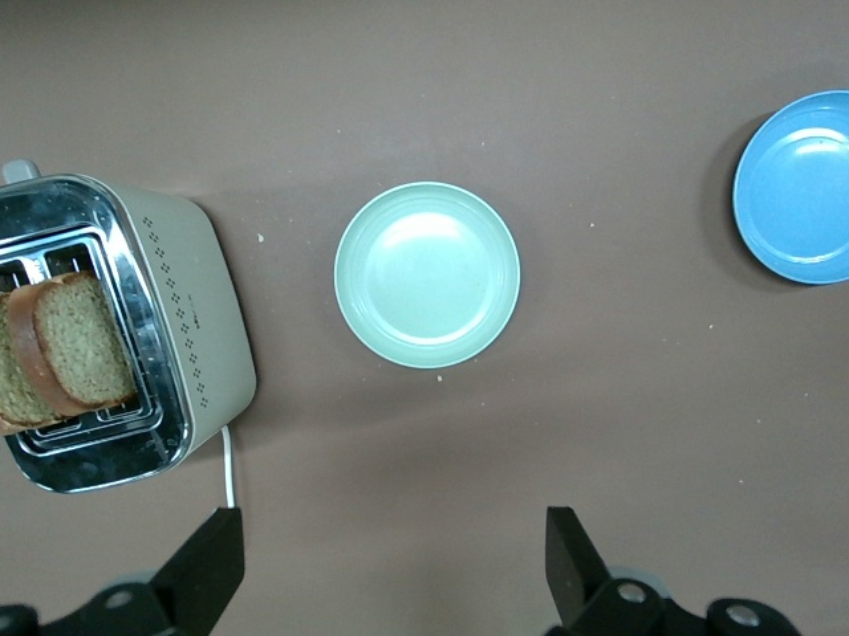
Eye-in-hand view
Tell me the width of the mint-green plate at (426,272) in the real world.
around 197 millimetres
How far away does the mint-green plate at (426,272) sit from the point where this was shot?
around 563 millimetres
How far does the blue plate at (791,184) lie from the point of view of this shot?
around 542 millimetres
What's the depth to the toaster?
around 411 millimetres
